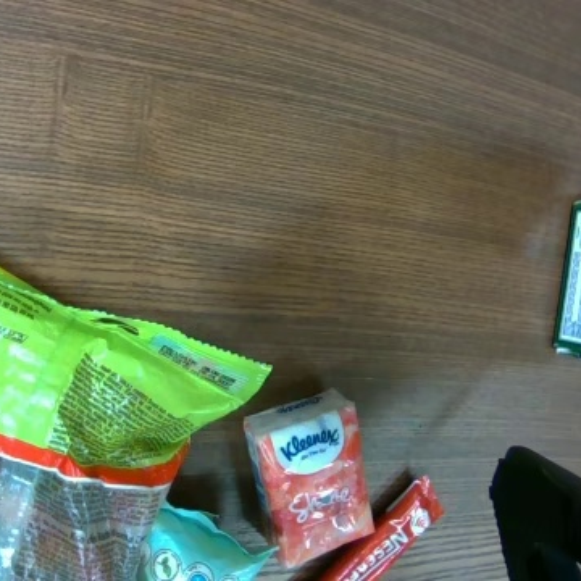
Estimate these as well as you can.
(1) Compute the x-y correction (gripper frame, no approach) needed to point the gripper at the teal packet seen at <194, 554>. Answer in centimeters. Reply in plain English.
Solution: The alignment correction needed for the teal packet seen at <194, 554> in the gripper's own frame is 1.8cm to the left and 13.4cm down.
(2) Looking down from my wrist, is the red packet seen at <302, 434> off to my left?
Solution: Nope
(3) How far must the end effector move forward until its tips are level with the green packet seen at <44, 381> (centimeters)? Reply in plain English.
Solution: Along where the gripper points, the separation between its tips and the green packet seen at <44, 381> is 8.0cm.
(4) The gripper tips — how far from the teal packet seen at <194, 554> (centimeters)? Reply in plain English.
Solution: The gap from the gripper tips to the teal packet seen at <194, 554> is around 16.1cm.
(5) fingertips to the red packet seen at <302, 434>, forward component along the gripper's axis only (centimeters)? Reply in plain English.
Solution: Looking down the gripper's axis, the fingertips are behind the red packet seen at <302, 434> by 11.8cm.
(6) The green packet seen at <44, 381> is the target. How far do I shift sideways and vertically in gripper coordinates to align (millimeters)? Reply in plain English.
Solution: The in-plane displacement from the gripper axis to the green packet seen at <44, 381> amounts to 67mm to the left and 37mm down.
